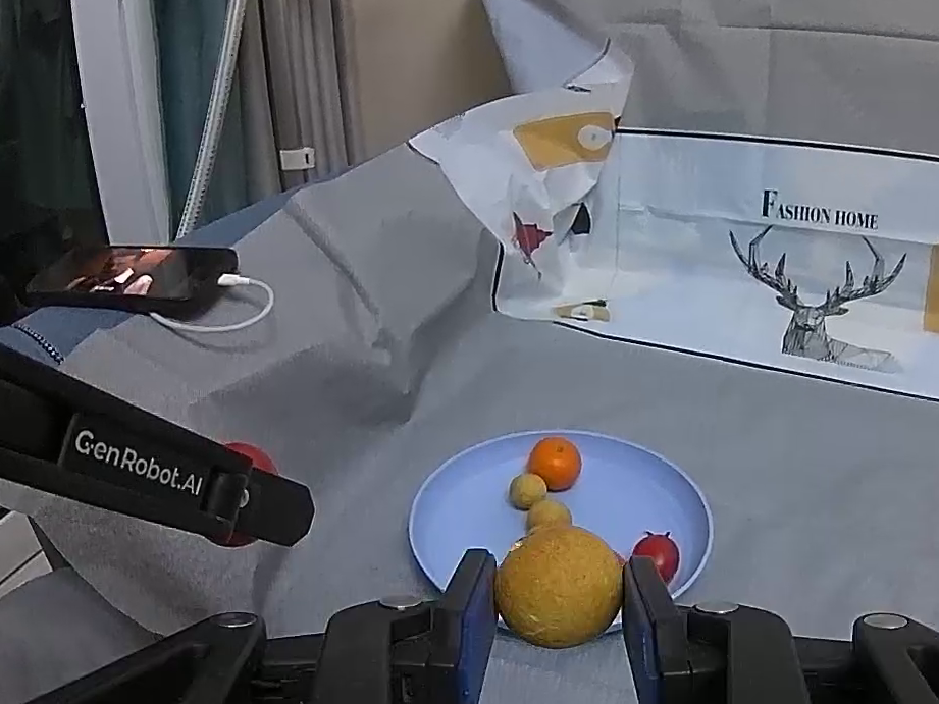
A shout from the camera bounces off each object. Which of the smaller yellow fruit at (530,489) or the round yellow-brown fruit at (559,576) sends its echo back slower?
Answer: The smaller yellow fruit.
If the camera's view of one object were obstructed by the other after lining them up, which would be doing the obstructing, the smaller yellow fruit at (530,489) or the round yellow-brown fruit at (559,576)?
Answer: The round yellow-brown fruit.
